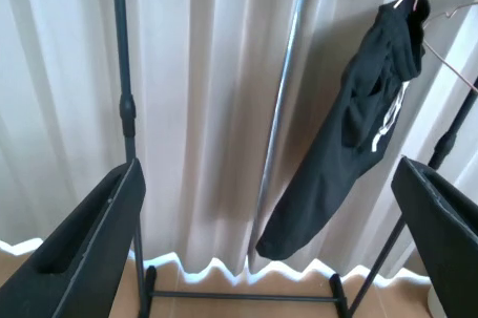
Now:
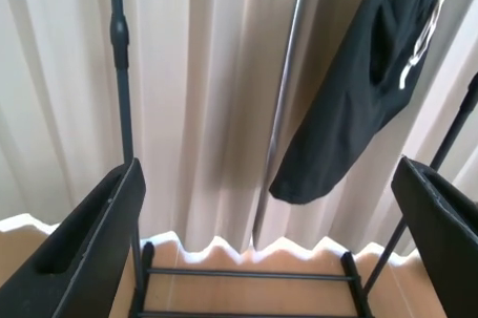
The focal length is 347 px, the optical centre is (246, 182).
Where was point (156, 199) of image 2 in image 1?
[157, 228]
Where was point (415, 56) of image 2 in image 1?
[384, 127]
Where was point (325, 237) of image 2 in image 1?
[315, 260]
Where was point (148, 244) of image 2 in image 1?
[151, 267]
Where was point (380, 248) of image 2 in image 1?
[366, 270]
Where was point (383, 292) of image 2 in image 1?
[368, 313]
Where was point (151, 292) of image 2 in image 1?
[154, 314]
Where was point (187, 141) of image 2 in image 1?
[186, 179]
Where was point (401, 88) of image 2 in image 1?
[374, 151]
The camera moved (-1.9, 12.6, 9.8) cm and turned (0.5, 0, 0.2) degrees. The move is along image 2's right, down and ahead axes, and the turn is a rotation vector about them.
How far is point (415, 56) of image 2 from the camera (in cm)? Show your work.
Same point in image 1: (384, 127)
Lens distortion: small
Corrected for the turn = (384, 127) rotated by (-0.5, 0, -0.2) degrees = (384, 130)
Parallax in y = 130 - 56 = 74 px
Pixels from centre = 130 - 182 = -52 px
Depth = (focal length * move down - pixels from centre * move ahead) / parallax = (347 * 12.6 - (-52) * 9.8) / 74 = (4372.2 - (-509.6)) / 74 = 4881.8 / 74 = 66.0 cm
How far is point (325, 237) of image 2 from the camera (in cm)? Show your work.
Same point in image 1: (315, 260)
Lens distortion: small
Corrected for the turn = (315, 260) rotated by (-0.5, 0, -0.2) degrees = (315, 263)
Parallax in y = 263 - 237 = 26 px
Pixels from centre = 263 - 182 = 81 px
Depth = (focal length * move down - pixels from centre * move ahead) / parallax = (347 * 12.6 - 81 * 9.8) / 26 = (4372.2 - 793.8) / 26 = 3578.4 / 26 = 137.6 cm
